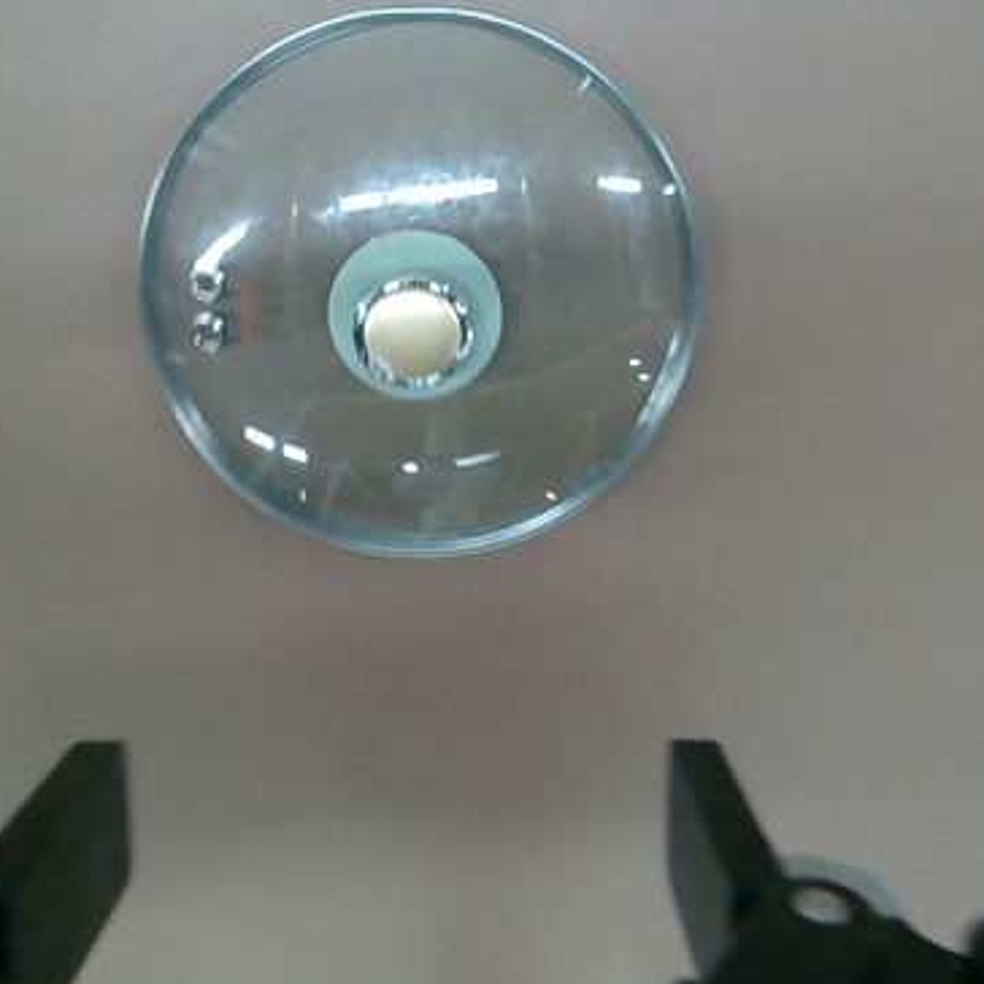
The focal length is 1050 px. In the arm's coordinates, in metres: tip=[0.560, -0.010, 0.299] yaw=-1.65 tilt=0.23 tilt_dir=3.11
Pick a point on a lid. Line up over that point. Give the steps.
Lid: at (423, 258)
Spot straight below the gripper: (430, 320)
Offset right in the picture ≈ -0.003 m
Offset up in the picture ≈ 0.022 m
Picture right, in the arm's axes = (cos(yaw), sin(yaw)) = (cos(-1.65), sin(-1.65)) = (-0.079, -0.997)
Picture up, in the arm's axes = (-sin(yaw), cos(yaw)) = (0.997, -0.079)
Move = offset right × picture right + offset up × picture up = -0.003 × (-0.079, -0.997) + 0.022 × (0.997, -0.079) = (0.022, 0.001) m
Target = tip + move = (0.560, -0.010) + (0.022, 0.001) = (0.582, -0.009) m
Length of the move = √(0.022² + 0.001²) = 0.022 m
Lined up before moving (within 0.02 m)? 0.022 ≥ 0.02, so no
